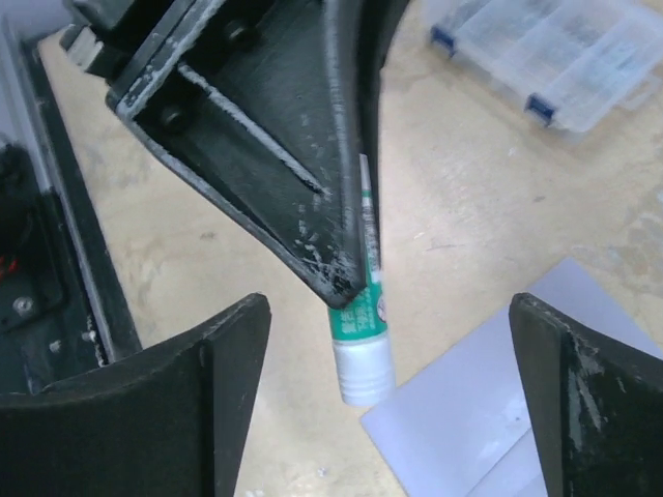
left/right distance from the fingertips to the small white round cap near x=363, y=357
left 0.3 in

